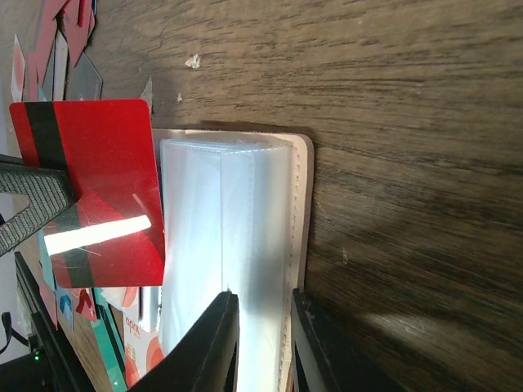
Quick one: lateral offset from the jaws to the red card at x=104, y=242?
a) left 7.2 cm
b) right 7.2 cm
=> a
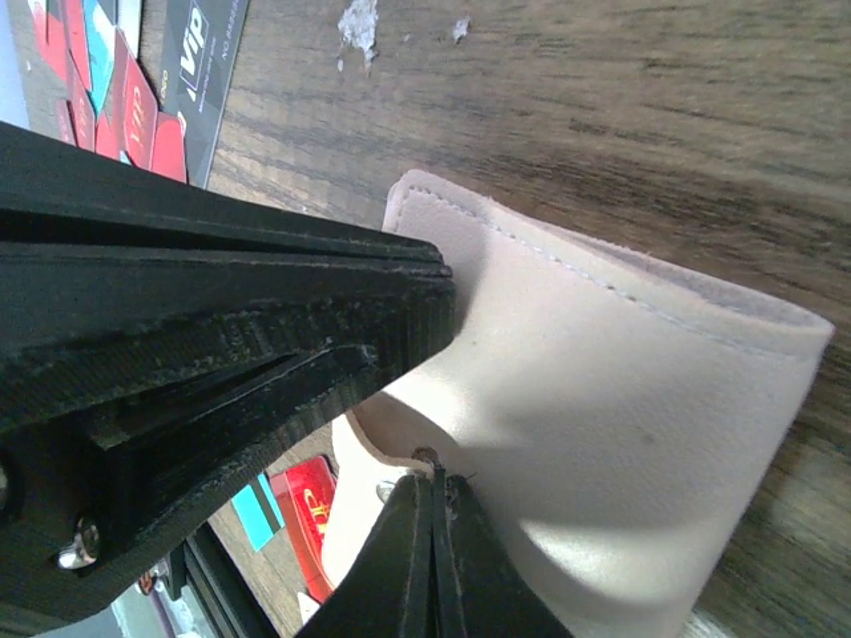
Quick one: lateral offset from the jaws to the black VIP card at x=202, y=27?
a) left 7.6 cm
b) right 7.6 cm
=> a
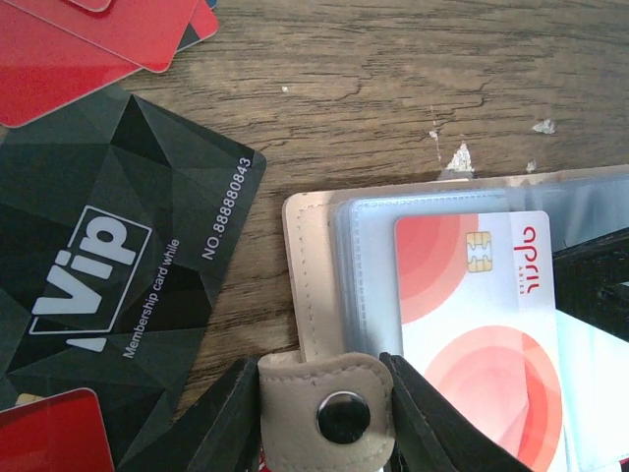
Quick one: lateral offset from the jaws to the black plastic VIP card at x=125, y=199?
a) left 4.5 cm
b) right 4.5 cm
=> a
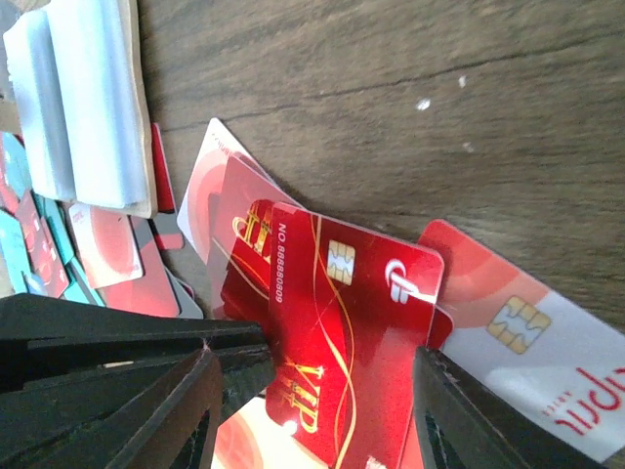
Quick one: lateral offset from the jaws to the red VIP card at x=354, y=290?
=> right 1.0 cm
